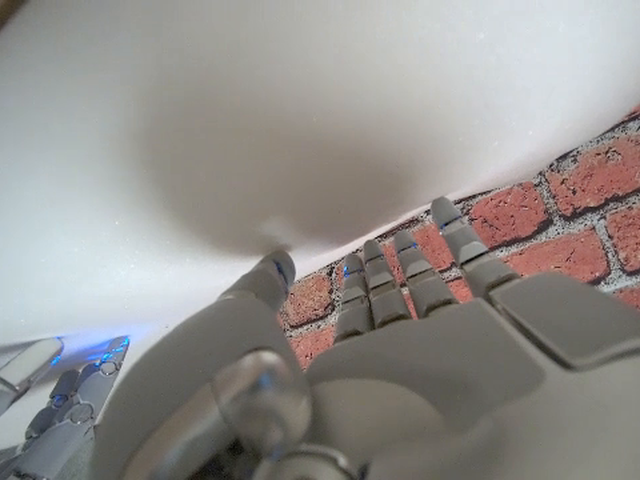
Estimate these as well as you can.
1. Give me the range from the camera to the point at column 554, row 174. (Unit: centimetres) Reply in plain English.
The camera sees the point at column 554, row 174 at a depth of 31.6 cm.
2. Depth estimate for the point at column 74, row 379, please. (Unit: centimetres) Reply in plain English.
Seen from the camera, the point at column 74, row 379 lies at a depth of 26.0 cm.
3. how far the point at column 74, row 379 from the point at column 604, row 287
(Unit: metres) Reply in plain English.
The 3D distance between the point at column 74, row 379 and the point at column 604, row 287 comes to 0.511 m.
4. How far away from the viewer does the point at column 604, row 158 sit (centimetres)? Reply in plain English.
The point at column 604, row 158 lies at roughly 29.5 cm from the camera.
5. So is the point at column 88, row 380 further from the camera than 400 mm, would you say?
Nope.
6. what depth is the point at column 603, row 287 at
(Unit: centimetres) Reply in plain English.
Measured from the camera, the point at column 603, row 287 is 29.3 cm away.
